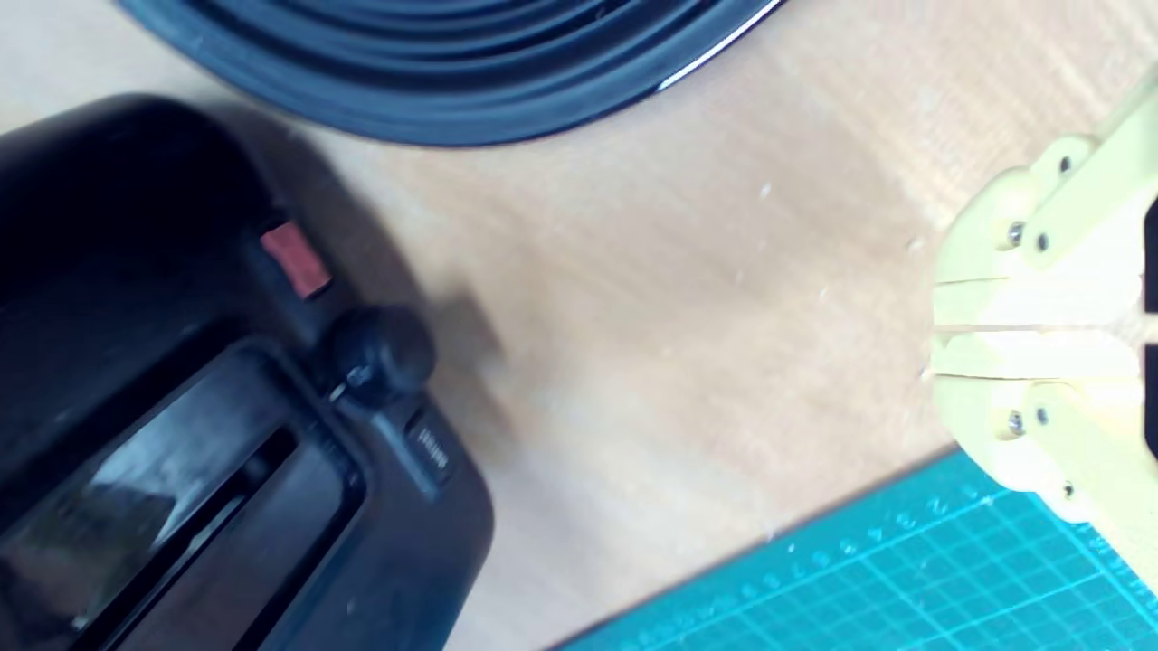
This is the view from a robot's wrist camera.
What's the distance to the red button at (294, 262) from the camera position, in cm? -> approx. 24.3 centimetres
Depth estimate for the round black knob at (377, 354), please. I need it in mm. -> approx. 240 millimetres
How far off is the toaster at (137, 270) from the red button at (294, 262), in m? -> approx. 0.053 metres
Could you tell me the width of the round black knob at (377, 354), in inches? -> approx. 1.5 inches
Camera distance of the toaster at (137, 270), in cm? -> approx. 20.1 centimetres
